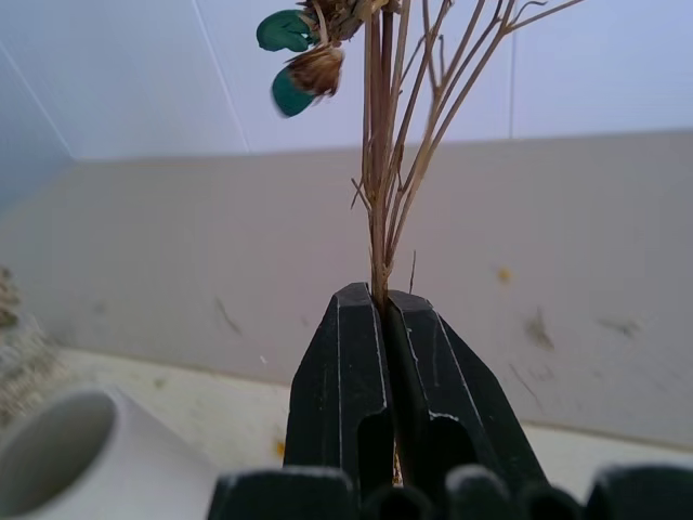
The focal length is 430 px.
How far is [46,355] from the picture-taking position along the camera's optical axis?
1.286 ft

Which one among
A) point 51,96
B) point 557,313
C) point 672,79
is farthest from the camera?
point 51,96

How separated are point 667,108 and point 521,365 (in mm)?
380

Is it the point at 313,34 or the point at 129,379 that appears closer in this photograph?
the point at 313,34

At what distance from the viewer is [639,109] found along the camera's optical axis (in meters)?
0.477

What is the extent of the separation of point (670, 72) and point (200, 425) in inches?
22.29

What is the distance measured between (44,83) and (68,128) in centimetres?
7.8

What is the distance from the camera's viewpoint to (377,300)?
3.43 inches

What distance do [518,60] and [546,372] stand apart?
350 mm

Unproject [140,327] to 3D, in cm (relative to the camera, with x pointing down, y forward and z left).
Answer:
(6.5, 40.2, 19.0)

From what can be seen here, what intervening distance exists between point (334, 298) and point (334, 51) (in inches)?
2.40

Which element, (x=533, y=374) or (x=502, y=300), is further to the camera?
(x=502, y=300)

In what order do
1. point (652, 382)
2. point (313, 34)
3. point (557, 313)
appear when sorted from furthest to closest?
point (557, 313) > point (652, 382) > point (313, 34)

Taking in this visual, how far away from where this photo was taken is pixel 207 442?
29.7 cm

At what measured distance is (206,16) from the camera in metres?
0.554

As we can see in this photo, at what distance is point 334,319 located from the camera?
7.7 cm

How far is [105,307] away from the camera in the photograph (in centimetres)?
43.4

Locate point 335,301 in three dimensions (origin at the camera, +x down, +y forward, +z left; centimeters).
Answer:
(0.8, 8.2, 0.1)

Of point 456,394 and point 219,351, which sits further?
point 219,351

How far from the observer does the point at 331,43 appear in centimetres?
10.0

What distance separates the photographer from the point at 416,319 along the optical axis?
0.247 ft

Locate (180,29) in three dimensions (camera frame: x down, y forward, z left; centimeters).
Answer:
(-31.2, 57.6, 21.9)
